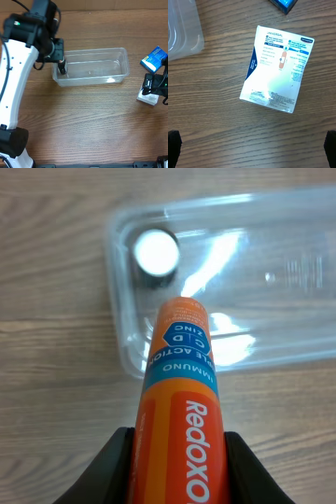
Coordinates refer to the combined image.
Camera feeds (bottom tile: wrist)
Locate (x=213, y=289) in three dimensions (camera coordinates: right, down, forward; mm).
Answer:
(50, -51, 334)

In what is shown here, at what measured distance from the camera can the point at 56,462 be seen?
0.358 m

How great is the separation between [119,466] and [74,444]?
12.52 inches

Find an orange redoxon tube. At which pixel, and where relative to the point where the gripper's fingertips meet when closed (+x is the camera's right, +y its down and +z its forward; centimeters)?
(180, 402), offset (0.2, -1.5, -0.8)

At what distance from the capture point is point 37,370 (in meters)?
0.338

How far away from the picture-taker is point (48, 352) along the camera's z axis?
33.6 centimetres

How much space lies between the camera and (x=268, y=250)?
329 mm

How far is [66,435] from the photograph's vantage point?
0.353m

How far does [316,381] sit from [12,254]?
0.370 meters

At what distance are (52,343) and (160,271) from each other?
178 millimetres

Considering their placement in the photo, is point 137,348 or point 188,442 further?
point 137,348

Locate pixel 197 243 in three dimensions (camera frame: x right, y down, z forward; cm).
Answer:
(3.2, -9.8, 32.4)

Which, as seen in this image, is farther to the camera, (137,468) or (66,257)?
(66,257)

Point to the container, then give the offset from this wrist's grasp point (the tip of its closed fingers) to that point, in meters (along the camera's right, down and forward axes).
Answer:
(316, 280), offset (0.166, -0.097, 0.243)

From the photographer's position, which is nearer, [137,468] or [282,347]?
[137,468]

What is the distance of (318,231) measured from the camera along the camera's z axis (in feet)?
1.077

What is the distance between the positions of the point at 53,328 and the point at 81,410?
9.8cm

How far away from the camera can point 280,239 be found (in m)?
0.328

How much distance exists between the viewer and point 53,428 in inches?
13.82
